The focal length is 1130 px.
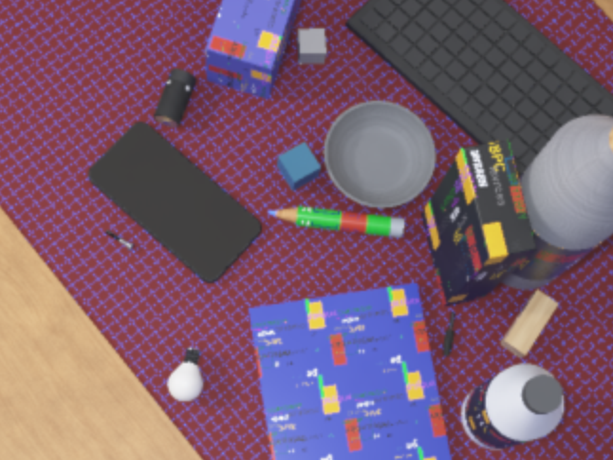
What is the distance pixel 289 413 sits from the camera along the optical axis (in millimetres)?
1014

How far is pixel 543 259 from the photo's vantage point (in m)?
0.962

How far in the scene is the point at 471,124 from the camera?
3.595 feet

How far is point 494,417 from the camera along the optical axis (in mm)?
920

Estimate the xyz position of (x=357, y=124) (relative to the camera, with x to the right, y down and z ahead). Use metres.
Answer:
(0.050, -0.102, 1.093)

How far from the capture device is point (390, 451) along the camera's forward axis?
1.012 m

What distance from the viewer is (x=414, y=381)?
3.378ft

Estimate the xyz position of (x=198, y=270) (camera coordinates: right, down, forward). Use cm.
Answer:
(-10.0, 3.8, 104.5)

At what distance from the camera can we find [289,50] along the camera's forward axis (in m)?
1.118

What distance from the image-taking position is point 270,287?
3.458 feet
